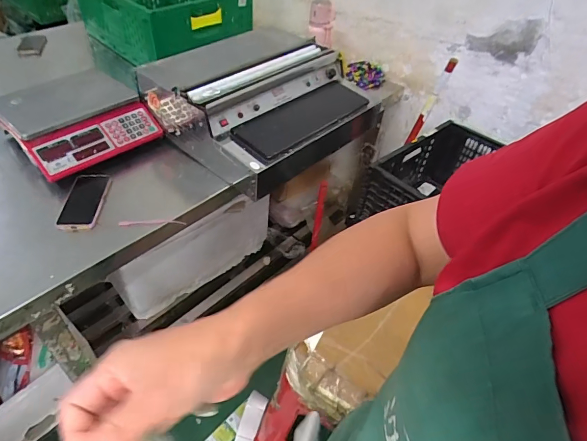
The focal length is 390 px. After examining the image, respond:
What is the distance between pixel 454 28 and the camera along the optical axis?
42.32 inches

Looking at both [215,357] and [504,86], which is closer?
[215,357]

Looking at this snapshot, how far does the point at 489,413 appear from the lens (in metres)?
0.218

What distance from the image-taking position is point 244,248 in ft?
4.649

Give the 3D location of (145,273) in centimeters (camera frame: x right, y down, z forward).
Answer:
(-44.3, 15.9, 112.9)

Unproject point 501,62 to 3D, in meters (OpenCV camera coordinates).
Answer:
(0.540, -0.413, 1.069)

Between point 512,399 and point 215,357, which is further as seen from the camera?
point 215,357

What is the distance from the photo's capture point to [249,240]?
1411 millimetres

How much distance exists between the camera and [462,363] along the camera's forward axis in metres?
0.246

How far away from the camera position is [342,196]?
166.6 centimetres

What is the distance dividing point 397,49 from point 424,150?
30.3 centimetres

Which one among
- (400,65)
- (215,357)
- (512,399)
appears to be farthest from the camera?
(400,65)

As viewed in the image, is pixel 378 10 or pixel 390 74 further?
pixel 390 74

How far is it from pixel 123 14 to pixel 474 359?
128.1 centimetres

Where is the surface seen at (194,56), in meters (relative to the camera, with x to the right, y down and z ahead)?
(-0.241, -0.399, 0.930)

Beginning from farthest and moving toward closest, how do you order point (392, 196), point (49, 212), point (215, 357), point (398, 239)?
point (392, 196), point (49, 212), point (398, 239), point (215, 357)

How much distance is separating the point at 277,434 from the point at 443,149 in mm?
1019

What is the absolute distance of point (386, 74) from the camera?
1.214 m

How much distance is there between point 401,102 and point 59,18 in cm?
178.3

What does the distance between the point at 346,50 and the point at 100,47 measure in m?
0.855

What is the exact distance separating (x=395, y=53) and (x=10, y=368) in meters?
1.364

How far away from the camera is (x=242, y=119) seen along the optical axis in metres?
0.870

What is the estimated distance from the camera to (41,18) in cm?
207.3
